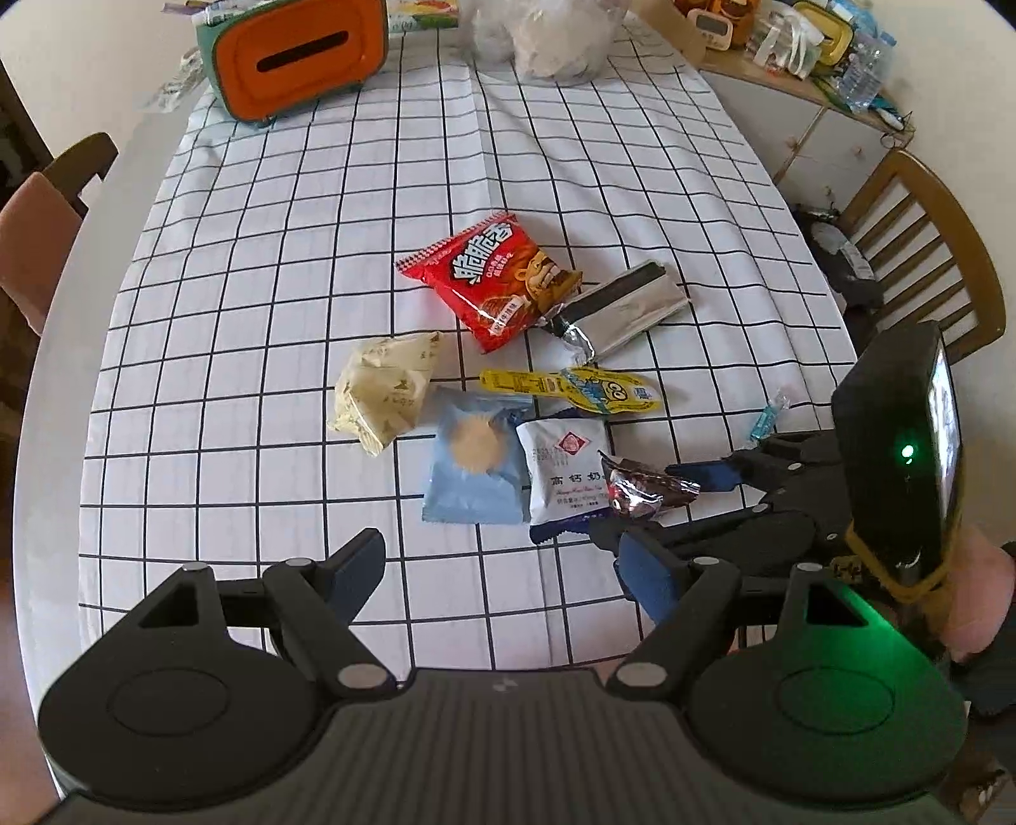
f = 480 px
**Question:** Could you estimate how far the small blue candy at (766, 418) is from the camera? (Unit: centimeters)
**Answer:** 32.2 centimeters

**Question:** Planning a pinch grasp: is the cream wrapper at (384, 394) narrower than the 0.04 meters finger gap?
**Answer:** Nope

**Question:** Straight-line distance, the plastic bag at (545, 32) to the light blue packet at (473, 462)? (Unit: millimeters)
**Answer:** 466 millimeters

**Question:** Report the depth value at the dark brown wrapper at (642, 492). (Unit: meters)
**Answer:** 0.263 meters

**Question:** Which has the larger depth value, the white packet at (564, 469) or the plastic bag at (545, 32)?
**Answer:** The plastic bag

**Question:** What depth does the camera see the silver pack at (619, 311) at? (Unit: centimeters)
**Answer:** 32.6 centimeters

